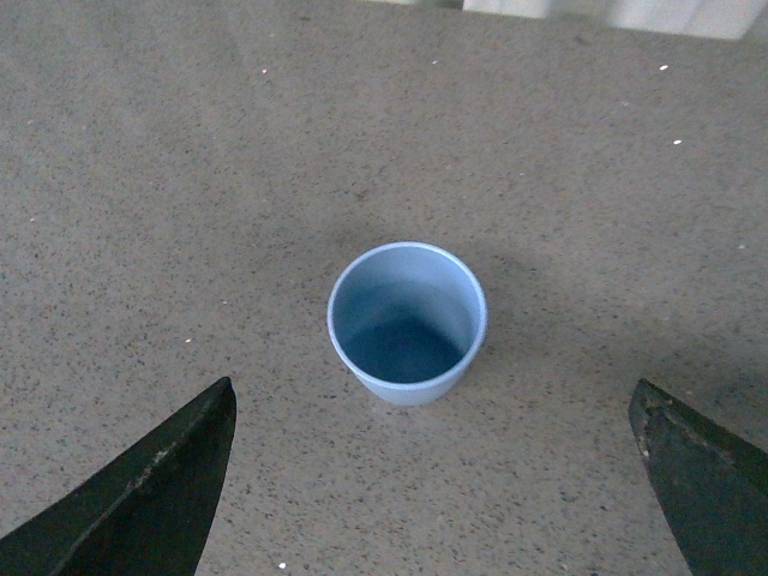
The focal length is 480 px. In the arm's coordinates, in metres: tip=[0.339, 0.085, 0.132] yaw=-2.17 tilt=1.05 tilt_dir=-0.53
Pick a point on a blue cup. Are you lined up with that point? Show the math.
Blue cup: pixel (406, 306)
Where the gripper would land if it went straight down: (428, 510)
Gap right in the picture ≈ -0.010 m
Gap up in the picture ≈ 0.114 m
Picture right, in the arm's axes = (cos(yaw), sin(yaw)) = (cos(-2.17), sin(-2.17)) = (-0.564, -0.826)
Picture up, in the arm's axes = (-sin(yaw), cos(yaw)) = (0.826, -0.564)
Move = gap right × picture right + gap up × picture up = -0.010 × (-0.564, -0.826) + 0.114 × (0.826, -0.564) = (0.100, -0.056) m
New position = tip + move = (0.339, 0.085) + (0.100, -0.056) = (0.439, 0.029) m
Distance to move = √(0.100² + (-0.056)²) = 0.115 m
Lined up (within 0.02 m)? 0.115 ≥ 0.02, so no
